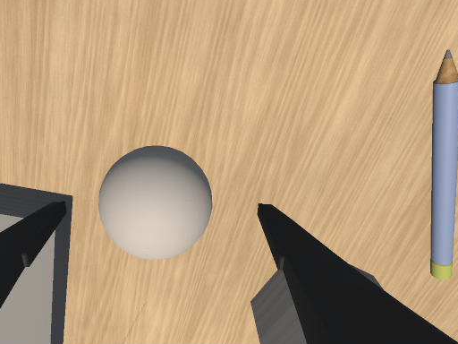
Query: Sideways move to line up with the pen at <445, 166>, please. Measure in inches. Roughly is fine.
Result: 4 inches to the right
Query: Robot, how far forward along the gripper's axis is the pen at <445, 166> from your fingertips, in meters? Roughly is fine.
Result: about 0.01 meters
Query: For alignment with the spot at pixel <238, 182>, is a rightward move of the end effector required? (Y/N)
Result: Y
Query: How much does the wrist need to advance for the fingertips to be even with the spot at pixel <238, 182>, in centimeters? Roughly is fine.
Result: about 2 centimeters
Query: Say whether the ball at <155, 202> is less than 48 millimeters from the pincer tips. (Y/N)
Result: Y
